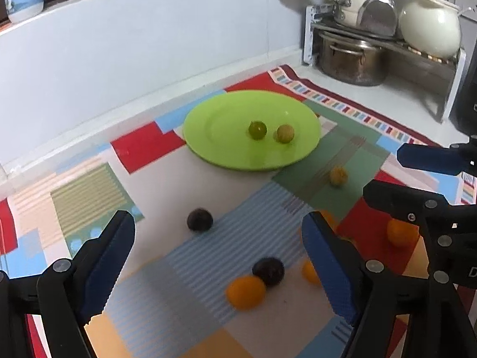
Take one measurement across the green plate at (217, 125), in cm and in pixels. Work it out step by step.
Physical span ≈ 21.6 cm
Edge pixels: (183, 130), (320, 130)
Span in pixels = 320 - 183 = 137 px
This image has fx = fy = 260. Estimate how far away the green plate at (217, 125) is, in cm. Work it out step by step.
Distance = focal length * physical span / span in pixels = 260 * 21.6 / 137 = 41.0 cm
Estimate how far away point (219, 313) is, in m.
0.199
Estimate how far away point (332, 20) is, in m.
0.548
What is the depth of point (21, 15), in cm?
23.7
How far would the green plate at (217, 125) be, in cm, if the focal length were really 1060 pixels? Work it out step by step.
Distance = focal length * physical span / span in pixels = 1060 * 21.6 / 137 = 167.1 cm
